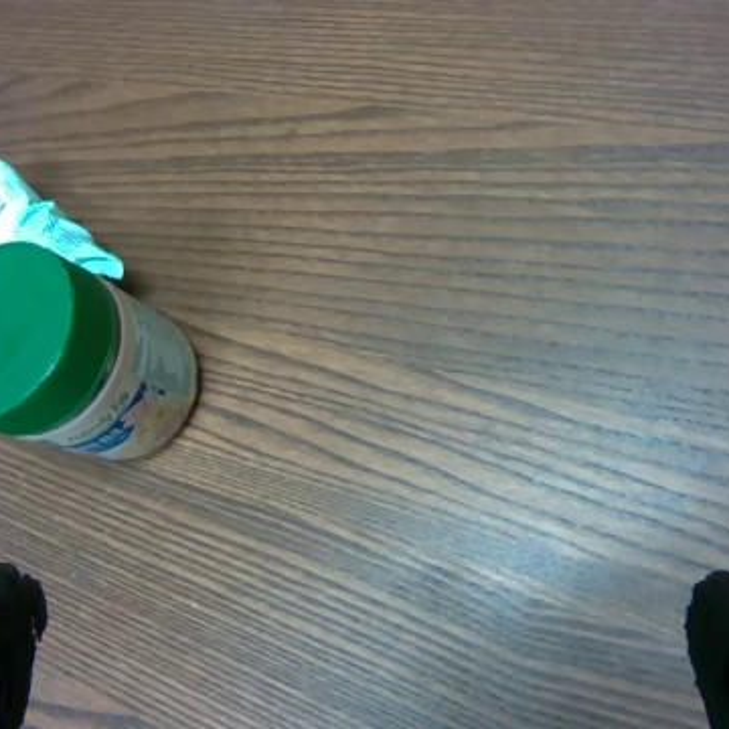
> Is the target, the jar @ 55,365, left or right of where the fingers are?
left
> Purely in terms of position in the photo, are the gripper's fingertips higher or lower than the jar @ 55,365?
lower
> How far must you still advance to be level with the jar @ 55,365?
about 121 millimeters
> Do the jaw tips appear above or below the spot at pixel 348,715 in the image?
above
